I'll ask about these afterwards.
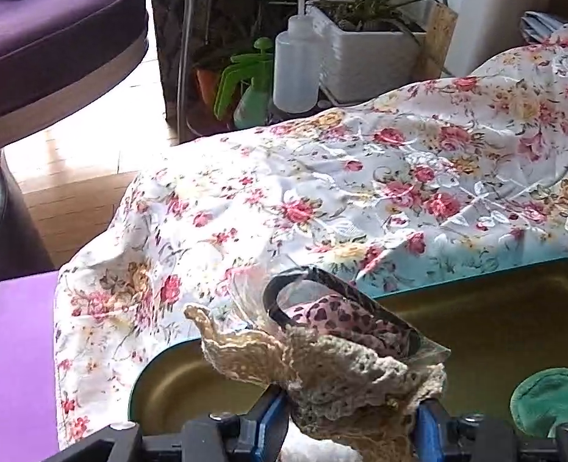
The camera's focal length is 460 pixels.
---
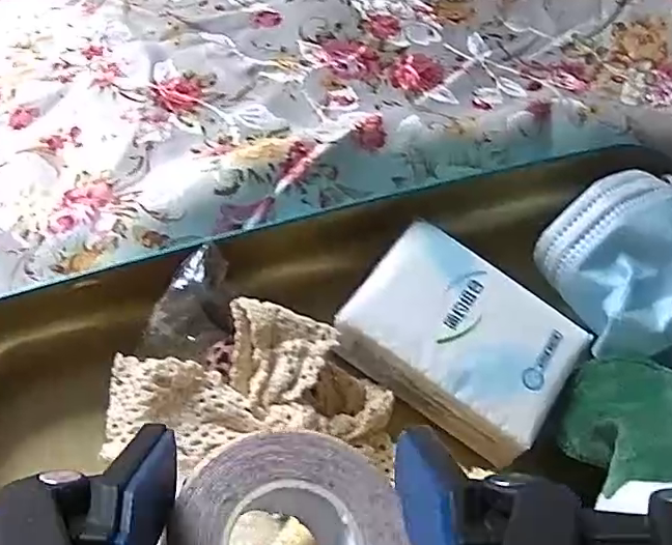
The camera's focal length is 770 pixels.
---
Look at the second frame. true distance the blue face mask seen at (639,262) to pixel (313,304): 11.5 cm.
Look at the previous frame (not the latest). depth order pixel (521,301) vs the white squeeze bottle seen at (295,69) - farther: The white squeeze bottle seen at (295,69).
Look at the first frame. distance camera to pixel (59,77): 61.4 cm.
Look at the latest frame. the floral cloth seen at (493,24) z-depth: 36.8 cm.
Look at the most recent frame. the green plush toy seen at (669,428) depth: 22.1 cm.
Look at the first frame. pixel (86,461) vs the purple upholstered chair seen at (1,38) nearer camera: Pixel (86,461).
